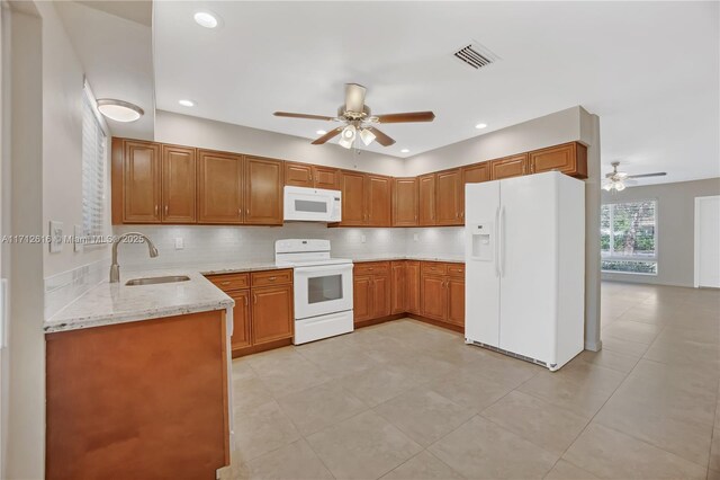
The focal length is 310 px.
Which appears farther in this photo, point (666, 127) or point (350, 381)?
point (666, 127)

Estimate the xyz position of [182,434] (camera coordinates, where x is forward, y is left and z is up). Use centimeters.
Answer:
(148, 86, -94)

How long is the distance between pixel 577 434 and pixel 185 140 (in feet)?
14.0

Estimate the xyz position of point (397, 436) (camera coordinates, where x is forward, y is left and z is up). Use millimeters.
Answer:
(1936, -238, -1238)

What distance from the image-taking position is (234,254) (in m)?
3.84

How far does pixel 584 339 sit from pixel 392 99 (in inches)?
131

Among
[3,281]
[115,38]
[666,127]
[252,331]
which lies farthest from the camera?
[666,127]

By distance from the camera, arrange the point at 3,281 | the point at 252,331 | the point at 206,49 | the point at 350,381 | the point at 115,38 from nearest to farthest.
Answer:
the point at 3,281 → the point at 115,38 → the point at 206,49 → the point at 350,381 → the point at 252,331

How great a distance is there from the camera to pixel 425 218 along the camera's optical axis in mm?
4797

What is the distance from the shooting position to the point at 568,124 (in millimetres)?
3264

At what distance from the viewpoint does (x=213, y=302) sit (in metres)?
1.54

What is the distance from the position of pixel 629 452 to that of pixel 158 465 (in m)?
2.53

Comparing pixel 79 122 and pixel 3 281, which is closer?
pixel 3 281

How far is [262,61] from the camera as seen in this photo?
240 centimetres

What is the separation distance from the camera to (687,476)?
1.60 metres

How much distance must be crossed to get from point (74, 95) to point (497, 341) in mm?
3893

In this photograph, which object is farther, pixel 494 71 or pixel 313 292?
pixel 313 292

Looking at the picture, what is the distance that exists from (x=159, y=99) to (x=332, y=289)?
2.71 metres

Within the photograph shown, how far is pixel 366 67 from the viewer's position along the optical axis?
2475 millimetres

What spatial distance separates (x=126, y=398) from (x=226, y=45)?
224 cm

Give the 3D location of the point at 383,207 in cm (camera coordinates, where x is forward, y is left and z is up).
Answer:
(492, -37, 51)

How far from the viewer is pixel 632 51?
2275mm

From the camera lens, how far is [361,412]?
2201 mm
